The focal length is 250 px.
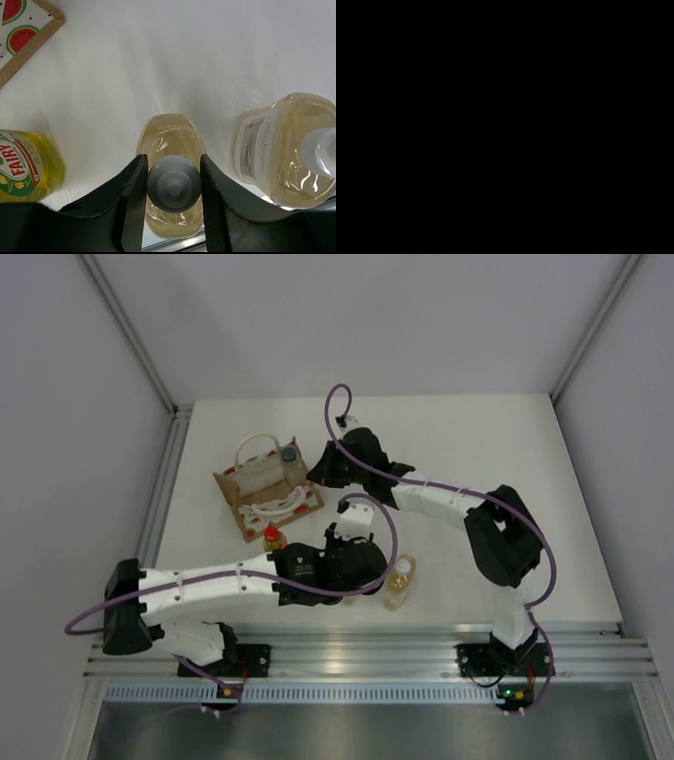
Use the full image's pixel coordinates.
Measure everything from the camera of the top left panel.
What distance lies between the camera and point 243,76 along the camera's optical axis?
323mm

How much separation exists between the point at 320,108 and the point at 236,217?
0.455ft

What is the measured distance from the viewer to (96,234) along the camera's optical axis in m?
0.047

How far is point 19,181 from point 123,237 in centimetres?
20.4

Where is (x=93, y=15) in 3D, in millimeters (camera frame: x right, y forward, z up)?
(-99, 333, 149)

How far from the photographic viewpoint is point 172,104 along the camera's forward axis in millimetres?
324

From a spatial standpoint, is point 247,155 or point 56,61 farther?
point 56,61

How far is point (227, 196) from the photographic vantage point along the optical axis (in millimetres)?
86

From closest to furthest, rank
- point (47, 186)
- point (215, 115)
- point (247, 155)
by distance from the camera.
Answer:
point (247, 155), point (47, 186), point (215, 115)

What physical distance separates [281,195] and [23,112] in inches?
12.57

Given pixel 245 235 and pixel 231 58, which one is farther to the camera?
pixel 231 58

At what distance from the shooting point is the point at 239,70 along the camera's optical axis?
1.062ft

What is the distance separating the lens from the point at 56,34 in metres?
0.333

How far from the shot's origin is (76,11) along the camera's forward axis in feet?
1.096

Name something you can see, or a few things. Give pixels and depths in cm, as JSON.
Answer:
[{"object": "yellow bottle", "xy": [9, 163], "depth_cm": 22.8}, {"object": "amber bottle", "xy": [169, 136], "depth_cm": 15.9}]

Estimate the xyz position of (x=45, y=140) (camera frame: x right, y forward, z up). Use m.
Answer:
(-0.154, 0.311, -0.018)

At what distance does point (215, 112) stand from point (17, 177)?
0.231 metres

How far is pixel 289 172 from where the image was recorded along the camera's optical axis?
0.559 feet
